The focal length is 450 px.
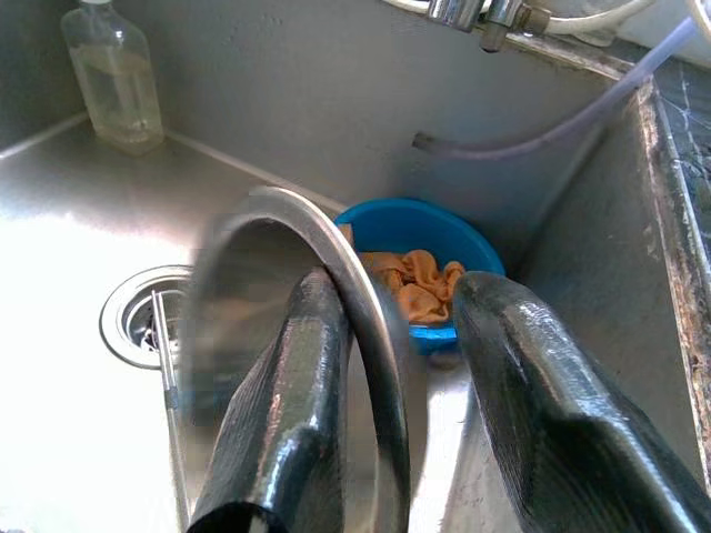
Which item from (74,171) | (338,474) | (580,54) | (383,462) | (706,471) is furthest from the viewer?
(74,171)

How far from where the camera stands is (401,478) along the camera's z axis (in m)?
0.084

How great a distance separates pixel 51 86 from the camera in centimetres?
46.1

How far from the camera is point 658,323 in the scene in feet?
0.515

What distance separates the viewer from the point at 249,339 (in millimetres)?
167

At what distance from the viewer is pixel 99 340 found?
34.9 cm

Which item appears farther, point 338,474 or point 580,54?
point 580,54

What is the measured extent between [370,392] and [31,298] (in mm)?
387

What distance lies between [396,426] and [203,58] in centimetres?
46.6

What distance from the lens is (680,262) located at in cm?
16.5

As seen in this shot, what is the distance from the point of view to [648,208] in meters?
0.204

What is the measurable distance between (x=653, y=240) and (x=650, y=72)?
7.02 inches

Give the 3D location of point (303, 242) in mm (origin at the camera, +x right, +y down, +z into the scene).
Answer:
(-16, -5, 130)

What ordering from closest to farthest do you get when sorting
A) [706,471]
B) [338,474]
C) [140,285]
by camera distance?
[338,474] → [706,471] → [140,285]

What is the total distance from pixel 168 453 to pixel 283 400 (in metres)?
0.295

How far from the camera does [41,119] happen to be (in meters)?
0.468

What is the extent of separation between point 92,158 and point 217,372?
1.375 feet

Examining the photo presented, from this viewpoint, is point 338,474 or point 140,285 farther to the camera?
point 140,285

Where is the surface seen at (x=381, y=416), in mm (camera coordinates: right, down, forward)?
(4, 29, 83)

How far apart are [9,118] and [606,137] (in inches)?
21.33

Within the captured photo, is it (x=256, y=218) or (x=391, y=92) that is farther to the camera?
(x=391, y=92)

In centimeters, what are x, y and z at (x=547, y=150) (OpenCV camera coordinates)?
(15.2, -8.8, 35.5)

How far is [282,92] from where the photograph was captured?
1.431ft
